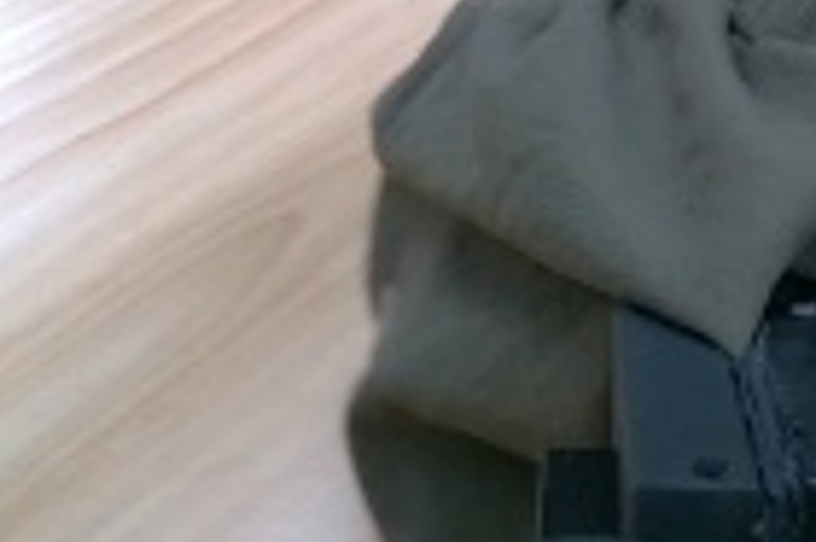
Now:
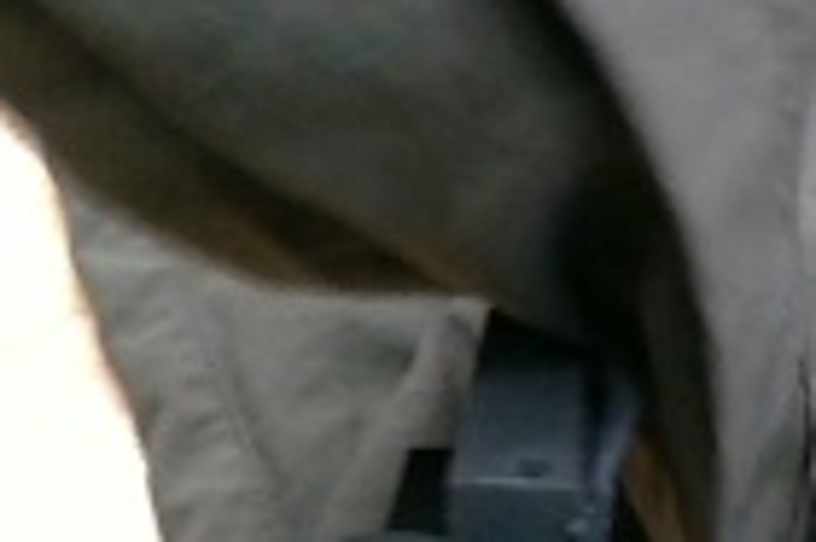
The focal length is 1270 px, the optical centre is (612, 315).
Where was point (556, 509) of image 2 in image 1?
on the gripper
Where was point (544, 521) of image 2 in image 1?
on the gripper
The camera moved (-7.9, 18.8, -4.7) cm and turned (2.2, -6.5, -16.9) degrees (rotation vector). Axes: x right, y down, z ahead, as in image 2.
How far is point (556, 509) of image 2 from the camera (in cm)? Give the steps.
Same point in image 1: it moves with the camera, so can't triangulate
Depth by eye ≈ 7.8 cm
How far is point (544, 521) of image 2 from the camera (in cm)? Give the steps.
Same point in image 1: it moves with the camera, so can't triangulate
Depth by eye ≈ 7.8 cm
